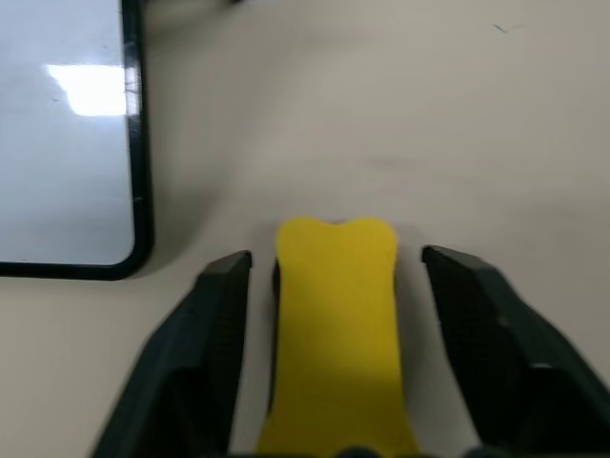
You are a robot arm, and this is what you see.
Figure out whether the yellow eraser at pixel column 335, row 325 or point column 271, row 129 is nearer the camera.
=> Closer: the yellow eraser at pixel column 335, row 325
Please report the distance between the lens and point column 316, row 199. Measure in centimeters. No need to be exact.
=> 11 centimetres from the camera.
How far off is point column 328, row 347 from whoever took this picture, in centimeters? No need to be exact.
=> 9 centimetres.
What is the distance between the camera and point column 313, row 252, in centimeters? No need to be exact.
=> Approximately 10 centimetres.
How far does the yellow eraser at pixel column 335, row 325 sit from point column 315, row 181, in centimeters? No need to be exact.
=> Just about 5 centimetres.
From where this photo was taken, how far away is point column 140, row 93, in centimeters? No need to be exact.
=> About 10 centimetres from the camera.
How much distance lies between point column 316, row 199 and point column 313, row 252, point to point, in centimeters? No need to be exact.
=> My estimate is 2 centimetres.
